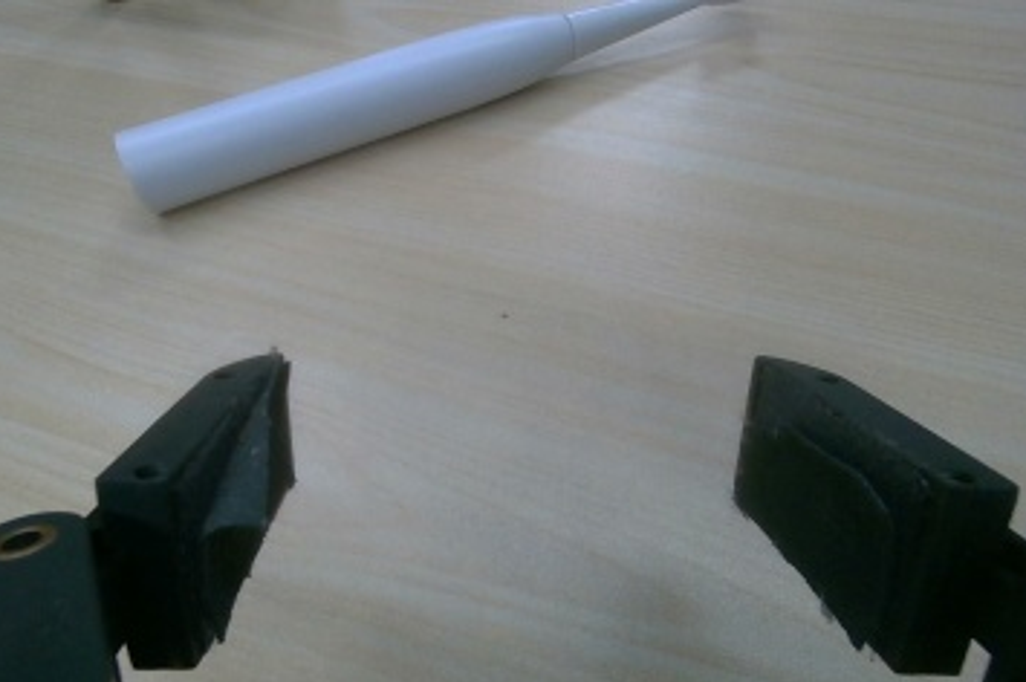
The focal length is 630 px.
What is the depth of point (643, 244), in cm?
18.3
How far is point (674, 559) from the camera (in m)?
0.133
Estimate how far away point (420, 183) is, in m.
0.205
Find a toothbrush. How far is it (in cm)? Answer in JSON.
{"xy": [377, 96], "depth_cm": 20.1}
